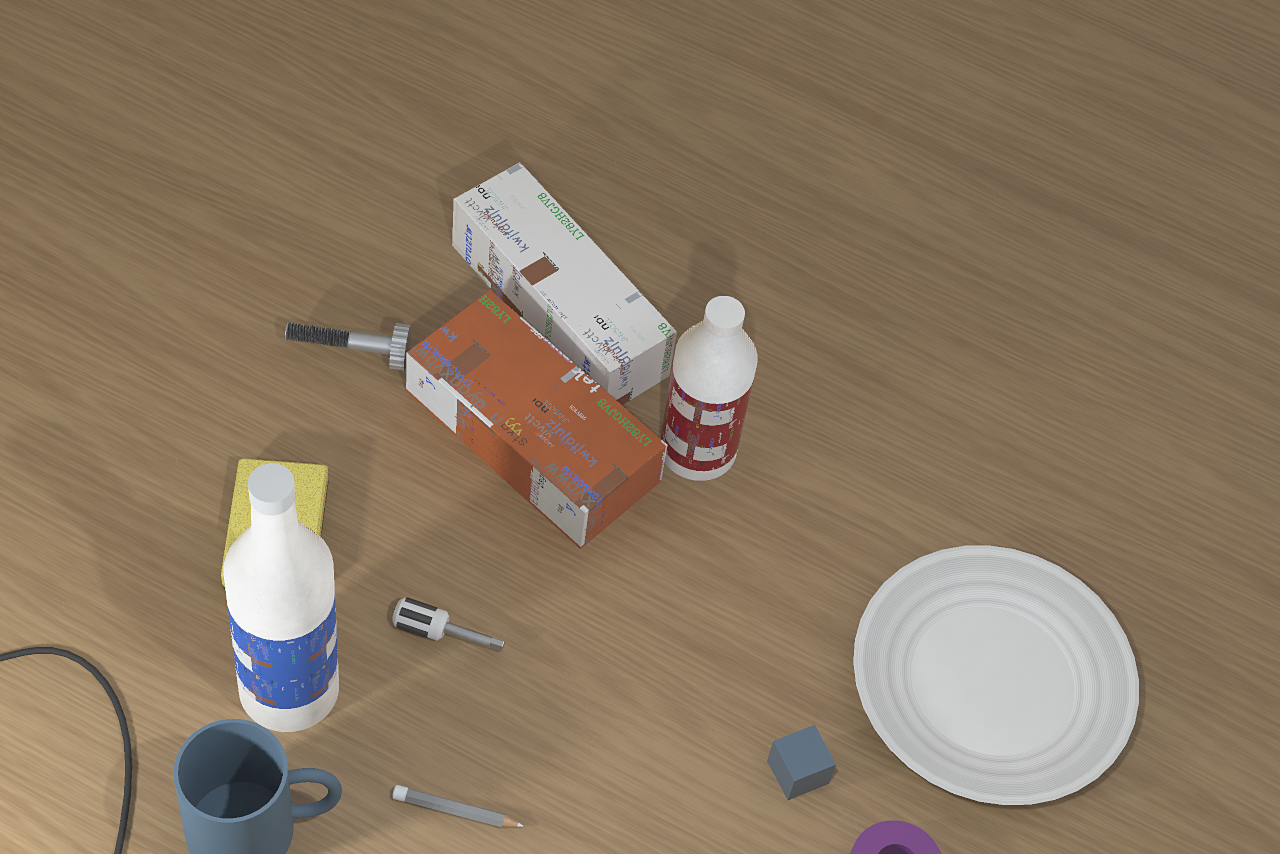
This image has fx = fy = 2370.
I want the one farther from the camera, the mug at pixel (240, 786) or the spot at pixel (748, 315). the spot at pixel (748, 315)
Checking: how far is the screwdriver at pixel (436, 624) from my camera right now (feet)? 6.0 ft
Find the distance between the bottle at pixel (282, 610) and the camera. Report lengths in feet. 5.3 ft
